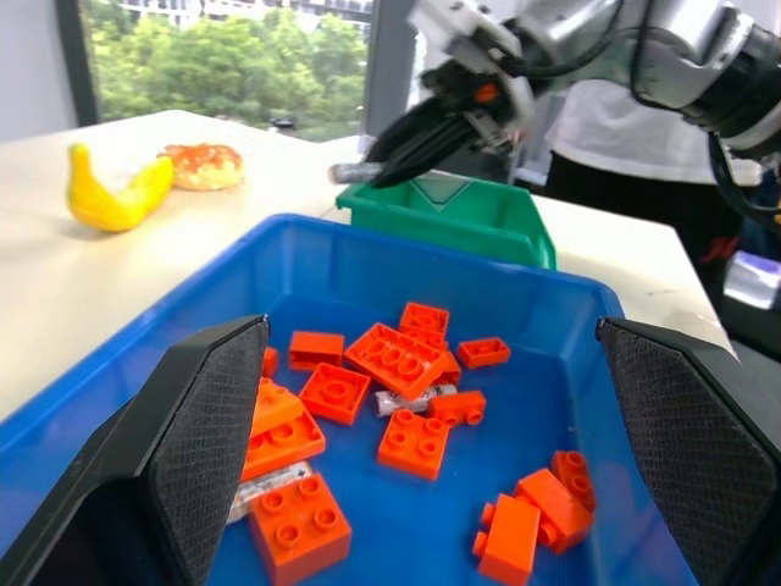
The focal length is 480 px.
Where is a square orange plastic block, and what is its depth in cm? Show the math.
Position in the image: (302, 534)
Edge pixels: (258, 547), (342, 514)
Span in pixels = sqrt((342 - 258)^2 + (547 - 514)^2) = 90 px
Physical span: about 3.4 cm
Distance from the camera = focal length * physical span / span in pixels = 480 * 3.4 / 90 = 18.1 cm
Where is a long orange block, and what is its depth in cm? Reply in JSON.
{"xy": [565, 525], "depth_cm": 20.3}
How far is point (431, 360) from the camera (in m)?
0.266
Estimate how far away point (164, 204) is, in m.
0.476
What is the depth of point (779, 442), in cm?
5.8
